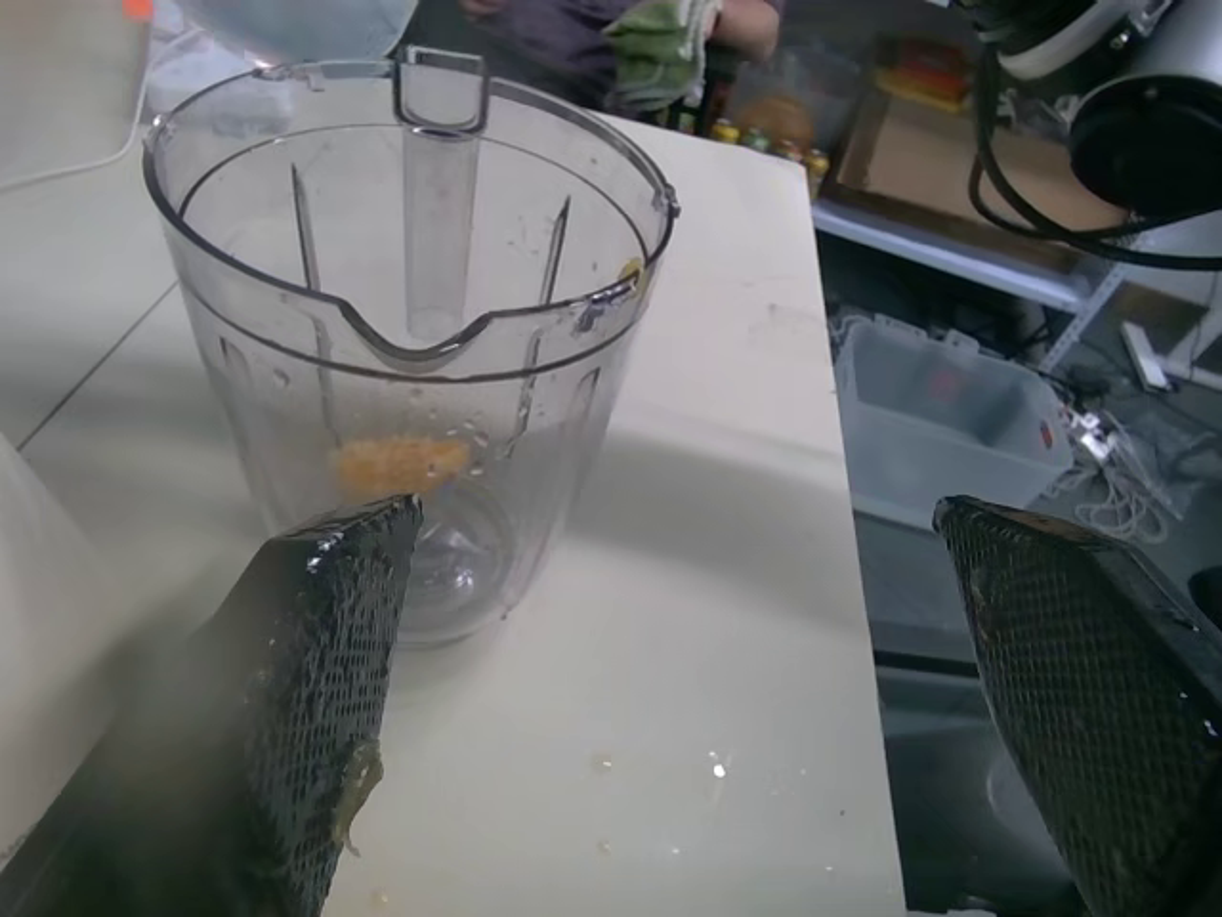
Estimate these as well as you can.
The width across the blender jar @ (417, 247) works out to 120 mm.
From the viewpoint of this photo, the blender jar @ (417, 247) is 257 mm away.
